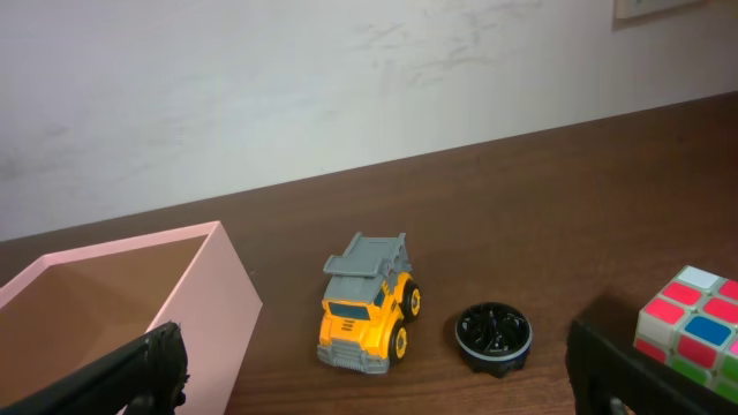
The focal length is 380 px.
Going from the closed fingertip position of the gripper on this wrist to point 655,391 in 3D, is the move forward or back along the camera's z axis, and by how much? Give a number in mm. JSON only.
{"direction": "back", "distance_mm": 29}

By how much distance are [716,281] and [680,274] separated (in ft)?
0.052

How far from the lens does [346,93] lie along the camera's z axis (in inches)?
23.20

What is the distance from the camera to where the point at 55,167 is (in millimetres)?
647

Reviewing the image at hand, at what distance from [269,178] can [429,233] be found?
13.76 inches

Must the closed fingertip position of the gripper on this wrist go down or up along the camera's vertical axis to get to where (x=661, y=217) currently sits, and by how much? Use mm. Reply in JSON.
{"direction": "up", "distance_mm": 24}

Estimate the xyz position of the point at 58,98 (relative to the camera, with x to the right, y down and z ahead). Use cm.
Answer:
(-48.9, -17.1, 58.9)

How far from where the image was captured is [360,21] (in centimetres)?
53.9

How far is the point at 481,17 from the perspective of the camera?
537 mm

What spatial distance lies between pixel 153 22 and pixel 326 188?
34.6 centimetres

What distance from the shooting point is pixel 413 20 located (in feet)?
1.767

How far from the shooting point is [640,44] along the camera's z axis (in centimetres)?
55.2

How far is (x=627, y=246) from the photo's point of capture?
331 millimetres

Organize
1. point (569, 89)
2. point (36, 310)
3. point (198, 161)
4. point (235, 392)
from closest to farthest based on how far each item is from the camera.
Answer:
point (235, 392)
point (36, 310)
point (569, 89)
point (198, 161)

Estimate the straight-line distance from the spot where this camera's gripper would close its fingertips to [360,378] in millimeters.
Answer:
209

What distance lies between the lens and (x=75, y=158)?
0.638 meters

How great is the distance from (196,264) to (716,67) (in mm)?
769

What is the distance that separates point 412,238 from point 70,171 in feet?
2.044

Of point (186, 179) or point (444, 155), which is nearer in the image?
point (444, 155)

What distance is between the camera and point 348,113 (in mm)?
604

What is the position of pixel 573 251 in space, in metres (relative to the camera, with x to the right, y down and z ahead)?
(0.190, 0.042, 0.340)

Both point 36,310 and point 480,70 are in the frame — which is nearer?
point 36,310

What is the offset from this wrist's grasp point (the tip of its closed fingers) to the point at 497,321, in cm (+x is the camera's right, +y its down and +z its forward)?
(9.5, 4.8, 17.4)

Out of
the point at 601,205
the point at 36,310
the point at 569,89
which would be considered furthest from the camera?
the point at 569,89

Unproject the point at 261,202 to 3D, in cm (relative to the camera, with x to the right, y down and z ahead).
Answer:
(-16.7, -0.6, 60.0)

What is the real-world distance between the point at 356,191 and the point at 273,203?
138mm

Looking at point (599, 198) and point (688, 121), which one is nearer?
point (599, 198)
